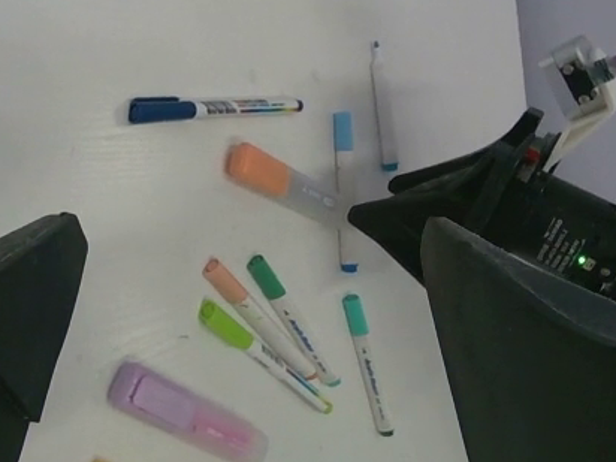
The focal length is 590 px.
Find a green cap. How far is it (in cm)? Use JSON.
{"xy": [259, 269], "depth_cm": 37.1}
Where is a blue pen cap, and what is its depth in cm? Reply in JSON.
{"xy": [353, 305], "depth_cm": 44.2}
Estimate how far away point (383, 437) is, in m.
0.469
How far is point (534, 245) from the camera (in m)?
0.345
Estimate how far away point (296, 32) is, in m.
0.425
